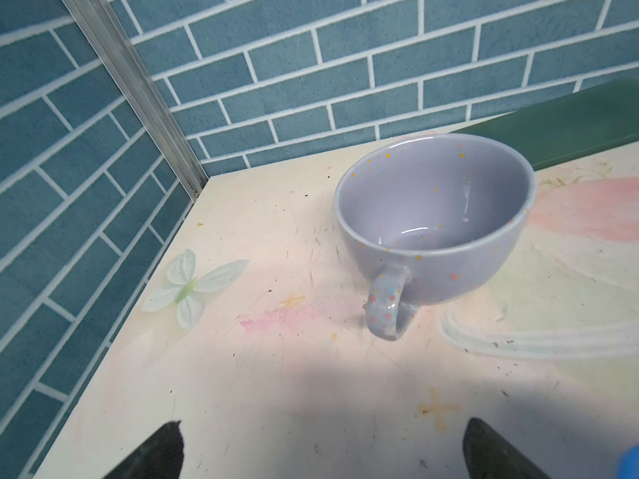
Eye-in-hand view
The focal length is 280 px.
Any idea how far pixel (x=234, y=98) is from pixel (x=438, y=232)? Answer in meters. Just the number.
0.325
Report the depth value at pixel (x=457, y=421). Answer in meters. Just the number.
0.152
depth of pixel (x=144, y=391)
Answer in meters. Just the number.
0.221
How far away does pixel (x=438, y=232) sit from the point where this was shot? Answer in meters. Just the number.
0.251
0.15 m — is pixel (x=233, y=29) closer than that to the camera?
No
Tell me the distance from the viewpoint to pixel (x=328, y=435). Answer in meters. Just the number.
0.164
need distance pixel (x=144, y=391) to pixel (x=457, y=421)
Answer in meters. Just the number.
0.230
